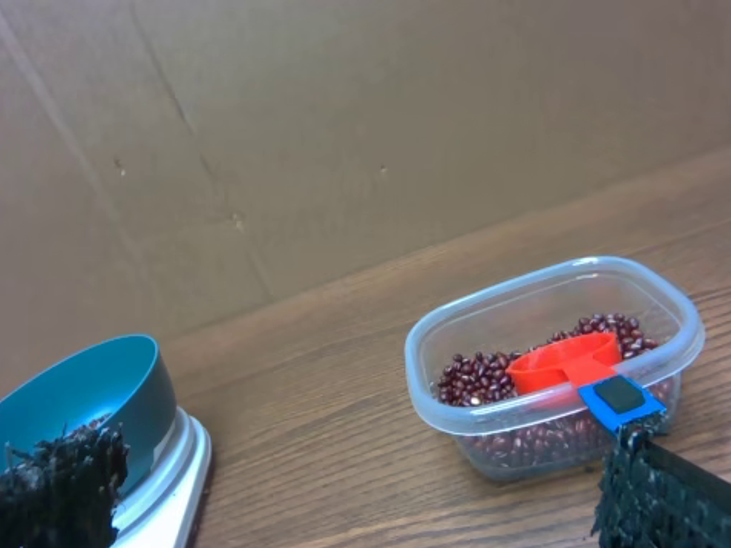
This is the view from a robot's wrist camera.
From the wrist cam's point of view, where is the scale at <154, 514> relative to the gripper's aim, horizontally and vertically in millimetres? Positive means right and up.
-148, -221
left or right for the red plastic scoop
right
Along the line the hand is pointing, how far ahead of the fingertips does the red plastic scoop lie in millimetres?
152
how far sideways is the bowl at <111, 381> from the tool tip
(in millimetres) Positive means right.
-230
Say how far the tool tip is from the container at <533, 435>. (in millimetres)
189
Moving forward 200 mm along where it's aimed, does the hand stay short of the bowl at <111, 381>?
Yes.
